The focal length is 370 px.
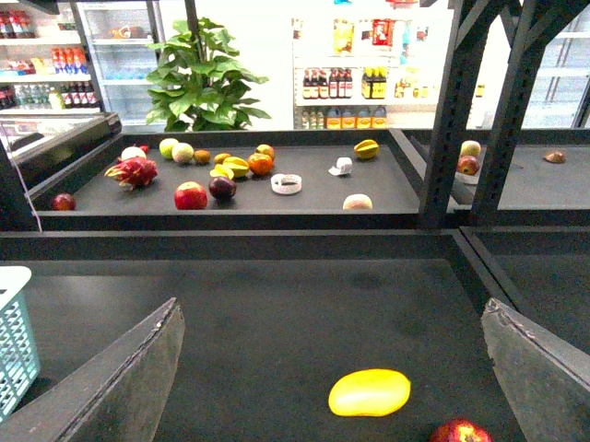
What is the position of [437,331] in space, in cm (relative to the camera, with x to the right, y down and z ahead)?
(25.9, 19.6, 66.8)

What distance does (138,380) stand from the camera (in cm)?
7.5

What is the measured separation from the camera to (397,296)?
0.751 m

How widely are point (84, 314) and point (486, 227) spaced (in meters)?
0.904

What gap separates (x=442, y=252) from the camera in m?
0.848

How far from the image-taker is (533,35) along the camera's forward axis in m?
0.651

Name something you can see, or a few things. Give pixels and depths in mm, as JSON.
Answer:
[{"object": "upright post", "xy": [456, 110], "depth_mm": 726}]

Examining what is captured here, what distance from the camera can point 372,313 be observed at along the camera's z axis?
0.714m

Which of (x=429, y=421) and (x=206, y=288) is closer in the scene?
(x=429, y=421)

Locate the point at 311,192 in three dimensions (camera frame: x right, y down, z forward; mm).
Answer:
(49, -103, 1172)

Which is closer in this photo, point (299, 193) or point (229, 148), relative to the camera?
point (299, 193)

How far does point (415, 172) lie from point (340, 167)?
0.825ft

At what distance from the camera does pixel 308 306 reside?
2.414 ft

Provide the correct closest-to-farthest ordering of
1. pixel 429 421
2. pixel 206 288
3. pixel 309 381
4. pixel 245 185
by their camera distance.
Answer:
pixel 429 421 → pixel 309 381 → pixel 206 288 → pixel 245 185

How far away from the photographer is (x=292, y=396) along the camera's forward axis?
0.566 metres

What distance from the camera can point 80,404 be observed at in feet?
0.204

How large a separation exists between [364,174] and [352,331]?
0.718 metres
